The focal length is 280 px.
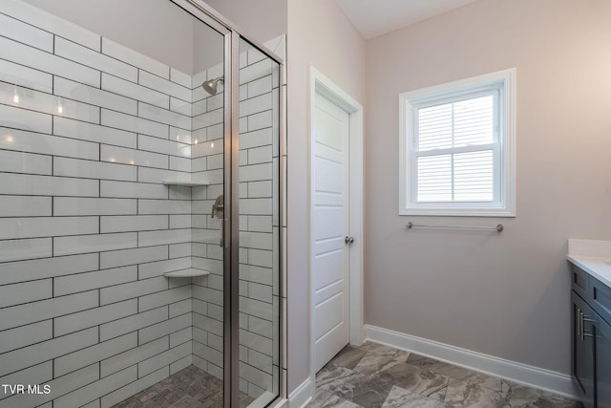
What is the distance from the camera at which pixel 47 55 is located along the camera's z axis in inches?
53.0

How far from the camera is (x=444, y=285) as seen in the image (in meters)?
2.20

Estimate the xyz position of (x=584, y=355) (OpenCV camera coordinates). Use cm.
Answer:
(151, 82, 152)

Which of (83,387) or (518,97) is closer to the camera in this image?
(83,387)

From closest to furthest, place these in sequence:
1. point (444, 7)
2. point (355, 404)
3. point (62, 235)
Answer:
1. point (62, 235)
2. point (355, 404)
3. point (444, 7)

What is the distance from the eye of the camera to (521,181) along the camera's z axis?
6.31 ft

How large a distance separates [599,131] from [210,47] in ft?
7.73

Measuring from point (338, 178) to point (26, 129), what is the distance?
190 centimetres

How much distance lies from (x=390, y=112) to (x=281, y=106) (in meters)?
1.20

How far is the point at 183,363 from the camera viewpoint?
65.0 inches

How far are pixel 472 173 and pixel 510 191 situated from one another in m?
0.30

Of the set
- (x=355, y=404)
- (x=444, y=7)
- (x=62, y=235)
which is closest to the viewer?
(x=62, y=235)

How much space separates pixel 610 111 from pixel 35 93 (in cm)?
312

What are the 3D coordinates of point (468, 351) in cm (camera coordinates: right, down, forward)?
(122, 110, 211)

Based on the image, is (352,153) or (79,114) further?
(352,153)

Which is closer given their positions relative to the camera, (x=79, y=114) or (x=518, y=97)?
(x=79, y=114)

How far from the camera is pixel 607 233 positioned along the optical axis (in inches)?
66.9

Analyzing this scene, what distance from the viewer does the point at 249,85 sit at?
1.55 metres

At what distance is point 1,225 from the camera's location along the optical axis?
121cm

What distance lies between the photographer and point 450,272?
2184 mm

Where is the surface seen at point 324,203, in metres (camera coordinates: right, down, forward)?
(0.14, -0.01, 2.16)

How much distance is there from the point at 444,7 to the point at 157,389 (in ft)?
10.5

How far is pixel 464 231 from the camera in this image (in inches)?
84.0
